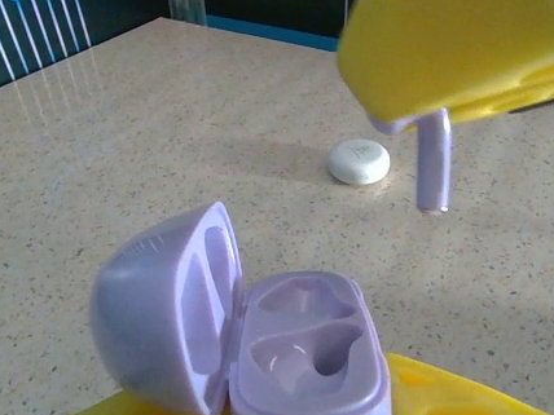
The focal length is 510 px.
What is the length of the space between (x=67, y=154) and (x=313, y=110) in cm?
22.9

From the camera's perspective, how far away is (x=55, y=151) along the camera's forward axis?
45.6 centimetres

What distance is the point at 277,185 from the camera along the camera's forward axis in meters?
0.402

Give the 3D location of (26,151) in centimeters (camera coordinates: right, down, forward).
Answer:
(-22.2, -5.0, 45.8)

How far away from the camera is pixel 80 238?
0.364 metres

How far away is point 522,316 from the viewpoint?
0.290 meters

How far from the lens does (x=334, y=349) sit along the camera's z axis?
72mm

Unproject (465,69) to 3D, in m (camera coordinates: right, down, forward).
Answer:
(0.027, -0.020, 0.069)

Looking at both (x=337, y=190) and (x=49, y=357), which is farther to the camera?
(x=337, y=190)

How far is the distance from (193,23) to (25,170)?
0.410 meters

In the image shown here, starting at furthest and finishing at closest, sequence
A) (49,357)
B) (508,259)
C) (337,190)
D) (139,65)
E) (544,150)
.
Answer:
(139,65) > (544,150) > (337,190) > (508,259) > (49,357)

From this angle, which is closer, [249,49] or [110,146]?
[110,146]

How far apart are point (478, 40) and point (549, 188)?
369 mm

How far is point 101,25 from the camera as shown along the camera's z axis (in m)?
0.659

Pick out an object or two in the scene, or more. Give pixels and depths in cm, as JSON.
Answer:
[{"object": "charging case", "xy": [308, 384], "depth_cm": 6.4}]

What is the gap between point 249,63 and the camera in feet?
1.937

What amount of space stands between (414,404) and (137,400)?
0.038 m

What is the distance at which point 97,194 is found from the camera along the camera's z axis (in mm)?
403
